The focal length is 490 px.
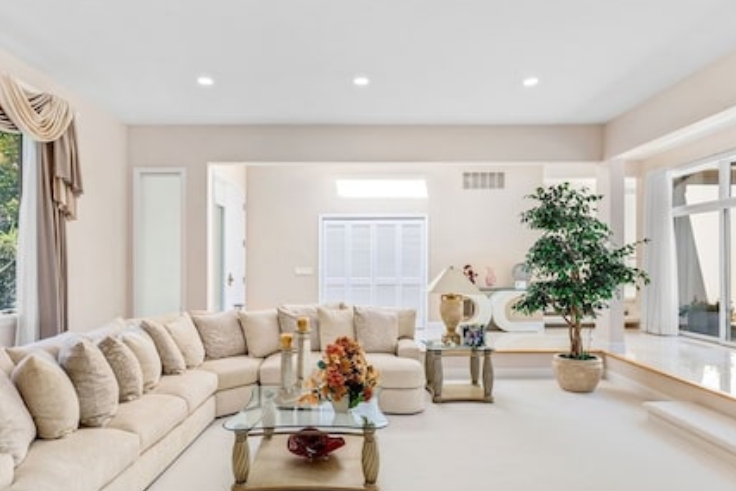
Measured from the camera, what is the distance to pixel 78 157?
14.9ft

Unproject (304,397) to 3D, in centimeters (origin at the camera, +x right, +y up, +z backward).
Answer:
(-39, -93, -296)

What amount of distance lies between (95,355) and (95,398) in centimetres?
24

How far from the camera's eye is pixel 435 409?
14.1 feet

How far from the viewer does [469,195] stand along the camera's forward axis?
874 centimetres

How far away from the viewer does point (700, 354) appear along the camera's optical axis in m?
5.82

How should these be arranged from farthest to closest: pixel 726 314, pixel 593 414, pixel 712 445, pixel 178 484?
pixel 726 314, pixel 593 414, pixel 712 445, pixel 178 484

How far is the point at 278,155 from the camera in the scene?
5.88m

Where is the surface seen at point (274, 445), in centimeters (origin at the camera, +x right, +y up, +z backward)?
(-63, -136, -325)

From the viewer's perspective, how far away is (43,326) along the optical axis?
402cm

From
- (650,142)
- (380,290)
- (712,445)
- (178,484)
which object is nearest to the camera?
(178,484)

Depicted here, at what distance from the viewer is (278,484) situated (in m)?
2.65

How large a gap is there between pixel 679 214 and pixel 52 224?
7.92m

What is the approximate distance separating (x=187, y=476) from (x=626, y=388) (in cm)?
433

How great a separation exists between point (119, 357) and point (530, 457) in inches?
107

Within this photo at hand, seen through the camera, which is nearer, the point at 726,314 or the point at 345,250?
the point at 726,314

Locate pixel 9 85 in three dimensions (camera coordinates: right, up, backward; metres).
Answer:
(-2.62, 1.17, -3.54)

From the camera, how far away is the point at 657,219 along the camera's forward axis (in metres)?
7.45

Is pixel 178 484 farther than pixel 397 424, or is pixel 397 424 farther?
pixel 397 424

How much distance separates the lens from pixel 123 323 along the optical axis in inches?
154

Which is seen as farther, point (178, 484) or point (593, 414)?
point (593, 414)

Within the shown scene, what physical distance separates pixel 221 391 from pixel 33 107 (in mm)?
2742

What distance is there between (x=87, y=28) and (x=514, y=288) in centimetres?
689
